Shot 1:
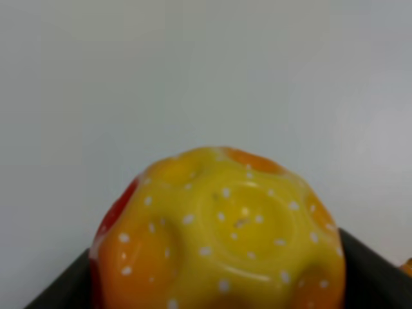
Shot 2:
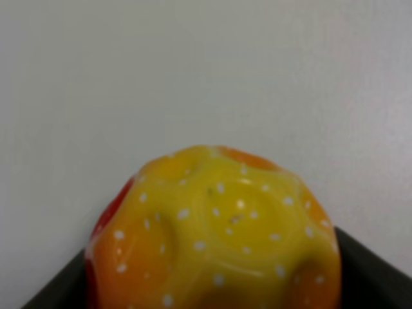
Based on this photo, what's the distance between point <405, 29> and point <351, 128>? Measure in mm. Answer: Roughly 43 millimeters.
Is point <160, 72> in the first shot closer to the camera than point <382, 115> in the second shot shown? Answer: No.
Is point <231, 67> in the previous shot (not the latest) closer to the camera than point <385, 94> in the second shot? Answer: No.
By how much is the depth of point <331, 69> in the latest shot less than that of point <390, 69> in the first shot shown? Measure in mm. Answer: 155 millimeters.
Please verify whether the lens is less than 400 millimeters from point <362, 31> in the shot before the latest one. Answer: Yes.
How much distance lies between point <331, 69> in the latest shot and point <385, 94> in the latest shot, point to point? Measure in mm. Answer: Roughly 21 millimeters.
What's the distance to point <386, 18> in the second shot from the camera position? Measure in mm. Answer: Roughly 147 millimeters.
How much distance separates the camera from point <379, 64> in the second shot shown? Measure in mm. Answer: Roughly 144 millimeters.
